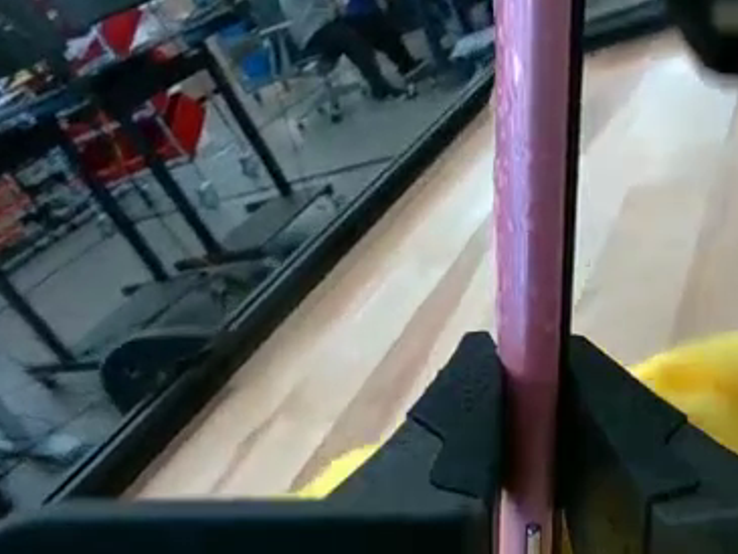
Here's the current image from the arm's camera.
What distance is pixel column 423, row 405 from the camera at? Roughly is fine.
It's about 3 inches away.
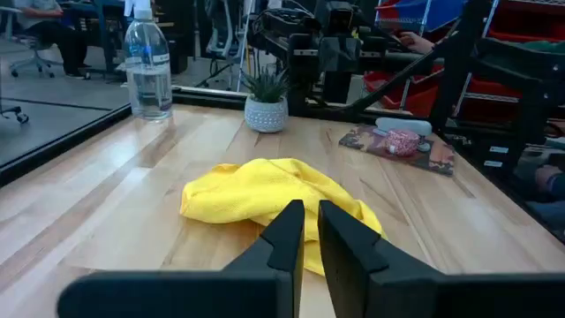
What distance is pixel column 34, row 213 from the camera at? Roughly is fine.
It's about 13 inches away.
